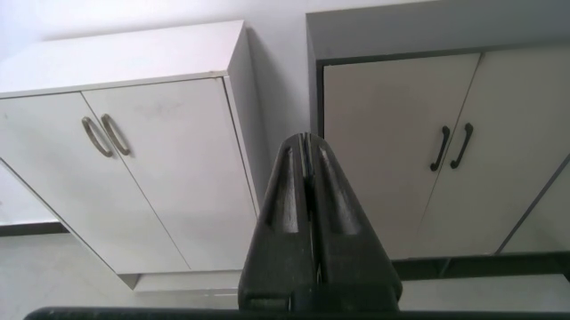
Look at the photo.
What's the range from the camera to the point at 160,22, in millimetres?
646
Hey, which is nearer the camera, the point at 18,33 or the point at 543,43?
point at 543,43
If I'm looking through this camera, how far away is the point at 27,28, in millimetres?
650
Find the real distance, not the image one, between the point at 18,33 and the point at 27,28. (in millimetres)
26
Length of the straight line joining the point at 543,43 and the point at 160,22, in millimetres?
741
